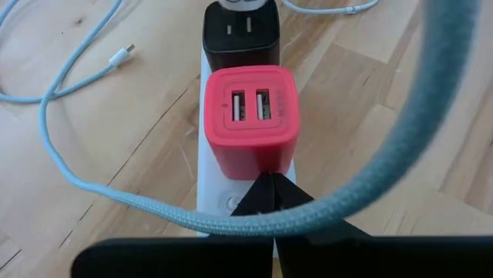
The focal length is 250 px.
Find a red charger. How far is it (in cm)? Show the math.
Location: (252, 105)
Endpoints: (204, 124), (299, 121)
Size in pixels = sqrt((299 - 204)**2 + (124 - 121)**2) = 95 px
True size ~ 3.2 cm
Distance = focal length * true size / size in pixels = 250 * 3.2 / 95 = 8.4 cm
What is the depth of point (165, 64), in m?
0.199
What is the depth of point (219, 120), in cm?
8.4
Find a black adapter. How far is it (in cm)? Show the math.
Location: (242, 33)
Endpoints: (203, 37), (279, 34)
Size in pixels = sqrt((279 - 203)**2 + (37 - 34)**2) = 76 px
True size ~ 3.1 cm
Distance = focal length * true size / size in pixels = 250 * 3.1 / 76 = 10.2 cm
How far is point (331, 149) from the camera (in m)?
0.158
